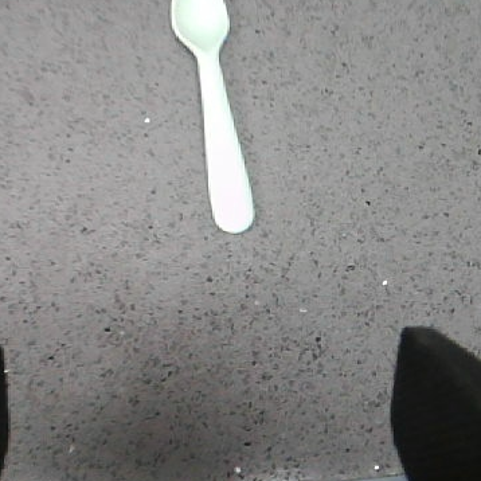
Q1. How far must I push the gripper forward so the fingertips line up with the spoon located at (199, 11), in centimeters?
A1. Around 28.5 cm.

